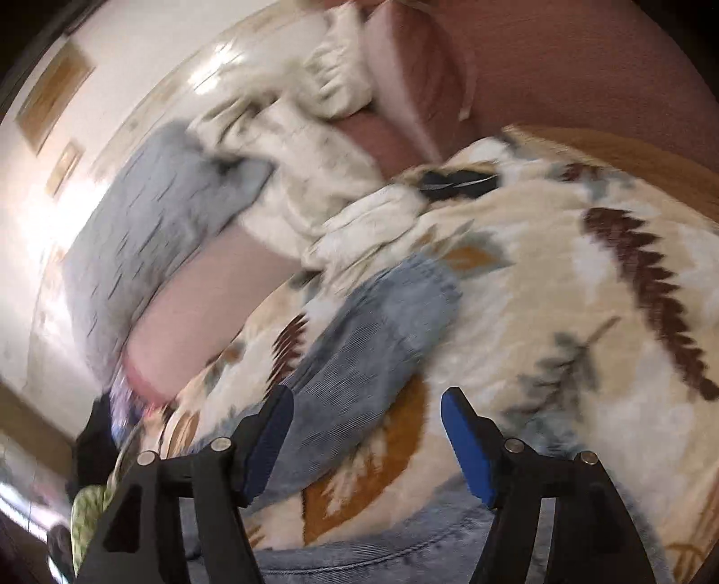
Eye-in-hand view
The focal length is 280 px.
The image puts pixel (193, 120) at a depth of 34.9 cm.
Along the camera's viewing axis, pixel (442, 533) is 12.9 cm out.
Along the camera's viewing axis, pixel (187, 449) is 35.0 cm out.
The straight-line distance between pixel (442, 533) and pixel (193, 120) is 67.2 cm.
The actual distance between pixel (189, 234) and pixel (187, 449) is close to 35.8 cm.
